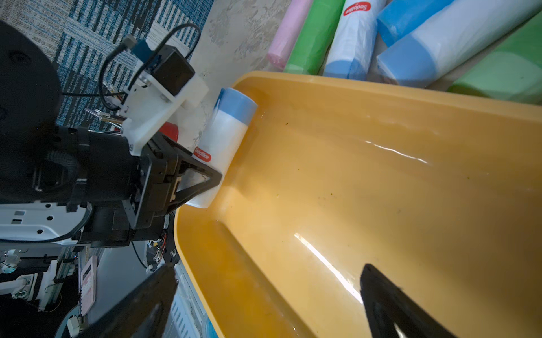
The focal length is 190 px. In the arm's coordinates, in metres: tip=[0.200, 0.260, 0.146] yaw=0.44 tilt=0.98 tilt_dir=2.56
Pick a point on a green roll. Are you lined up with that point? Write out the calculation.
Green roll: at (315, 38)
Where the gripper would land if lowered straight down: (348, 256)
Error right in the picture ≈ 0.000 m
Error up in the picture ≈ 0.246 m
Picture right, in the arm's axes = (cos(yaw), sin(yaw)) = (cos(0.44), sin(0.44)) = (0.905, 0.426)
Picture up, in the arm's axes = (-sin(yaw), cos(yaw)) = (-0.426, 0.905)
Move = error right × picture right + error up × picture up = 0.000 × (0.905, 0.426) + 0.246 × (-0.426, 0.905) = (-0.105, 0.223) m
Goal = tip + move = (0.200, 0.260) + (-0.105, 0.223) = (0.095, 0.483) m
Distance to move = √((-0.105)² + 0.223²) = 0.246 m
Lined up (within 0.02 m)? 0.246 ≥ 0.02, so no
